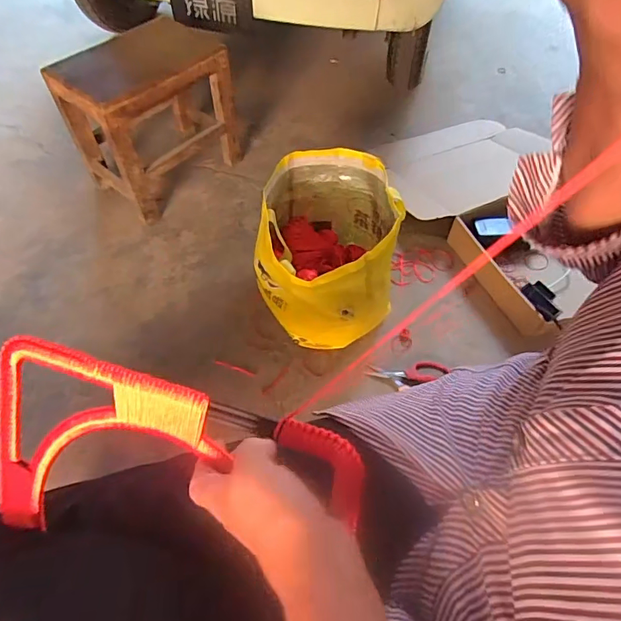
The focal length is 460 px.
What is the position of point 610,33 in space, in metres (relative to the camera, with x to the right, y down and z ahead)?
(0.107, -0.099, 0.146)

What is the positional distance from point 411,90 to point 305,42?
12.58 inches

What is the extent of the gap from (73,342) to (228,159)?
50.2 cm

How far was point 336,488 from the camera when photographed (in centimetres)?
35.8

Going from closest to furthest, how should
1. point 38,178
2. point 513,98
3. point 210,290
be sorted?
point 210,290 → point 38,178 → point 513,98

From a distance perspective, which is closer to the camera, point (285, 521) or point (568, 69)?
point (285, 521)

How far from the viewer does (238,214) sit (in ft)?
3.24

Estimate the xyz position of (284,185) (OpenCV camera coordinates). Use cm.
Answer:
(-4.4, -21.3, 75.4)

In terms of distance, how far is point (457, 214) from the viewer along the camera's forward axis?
2.949 feet

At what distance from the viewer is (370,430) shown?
1.268 feet

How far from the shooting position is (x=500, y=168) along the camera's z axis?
1047 mm

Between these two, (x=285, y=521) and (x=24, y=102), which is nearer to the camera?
(x=285, y=521)

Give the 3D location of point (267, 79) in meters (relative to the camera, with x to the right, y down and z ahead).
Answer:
(-0.123, -0.658, 1.222)

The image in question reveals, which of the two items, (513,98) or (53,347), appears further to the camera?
(513,98)

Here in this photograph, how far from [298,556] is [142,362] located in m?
0.59

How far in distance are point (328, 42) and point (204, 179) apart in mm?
530

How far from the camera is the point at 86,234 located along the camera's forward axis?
0.95 metres

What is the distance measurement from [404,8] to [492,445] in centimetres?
90.2

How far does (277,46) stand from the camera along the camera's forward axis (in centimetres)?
111.7

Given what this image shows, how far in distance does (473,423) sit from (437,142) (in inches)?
36.89

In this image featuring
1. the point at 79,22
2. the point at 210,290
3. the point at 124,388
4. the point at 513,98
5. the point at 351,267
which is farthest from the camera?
the point at 79,22

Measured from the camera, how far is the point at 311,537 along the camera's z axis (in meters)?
0.29

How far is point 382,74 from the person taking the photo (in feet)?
4.42
